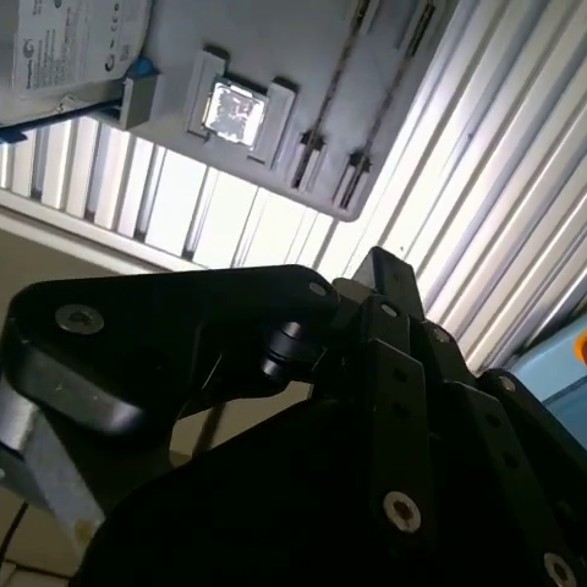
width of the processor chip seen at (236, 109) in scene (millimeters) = 36
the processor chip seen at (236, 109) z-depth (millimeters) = 316
